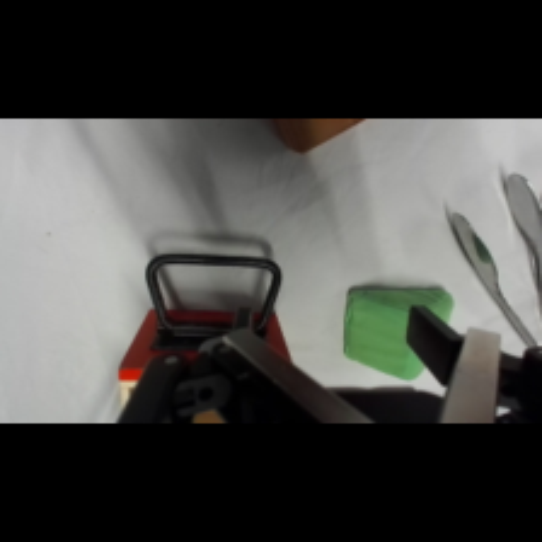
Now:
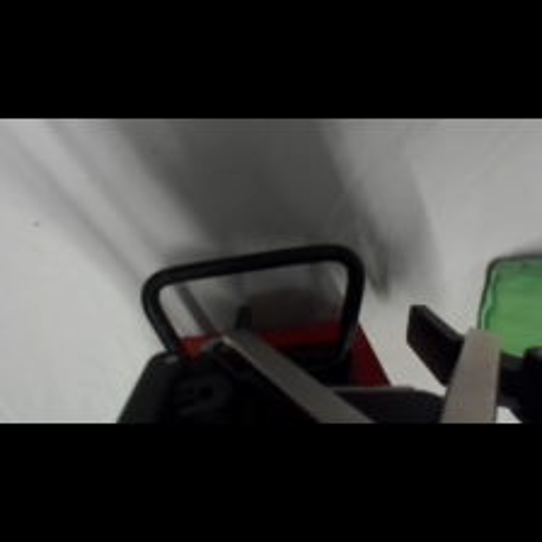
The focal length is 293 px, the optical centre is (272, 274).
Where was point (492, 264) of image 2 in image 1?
[350, 290]
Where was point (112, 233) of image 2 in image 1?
[100, 245]
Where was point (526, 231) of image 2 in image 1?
[369, 271]
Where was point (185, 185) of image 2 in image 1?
[154, 221]
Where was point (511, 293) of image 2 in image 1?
[358, 310]
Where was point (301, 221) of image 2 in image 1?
[228, 251]
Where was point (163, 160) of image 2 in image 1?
[141, 205]
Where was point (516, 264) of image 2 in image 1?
[361, 292]
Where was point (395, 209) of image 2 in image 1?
[288, 250]
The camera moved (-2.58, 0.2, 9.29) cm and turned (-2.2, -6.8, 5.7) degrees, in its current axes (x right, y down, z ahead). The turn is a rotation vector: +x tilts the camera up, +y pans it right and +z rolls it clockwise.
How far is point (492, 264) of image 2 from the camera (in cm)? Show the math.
Same point in image 1: (350, 290)
Lens distortion: small
Without the rotation = (350, 290) rotated by (2.2, 6.8, -5.7) degrees = (389, 269)
Disparity in x = 389 - 492 = -103 px
Pixels from centre = 389 - 272 = 117 px
Depth = (focal length * move right - pixels from centre * move ahead) / disparity = (293 * (-2.58) - 117 * 9.29) / (-103) = (-755.94 - 1086.93) / (-103) = -1842.87 / (-103) = 17.9 cm
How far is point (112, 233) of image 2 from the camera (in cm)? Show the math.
Same point in image 1: (100, 245)
Lens distortion: small
Without the rotation = (100, 245) rotated by (2.2, 6.8, -5.7) degrees = (141, 250)
Disparity in x = 141 - 112 = 29 px
Pixels from centre = 141 - 272 = -131 px
Depth = (focal length * move right - pixels from centre * move ahead) / disparity = (293 * (-2.58) - (-131) * 9.29) / 29 = (-755.94 - (-1216.99)) / 29 = 461.05 / 29 = 15.9 cm
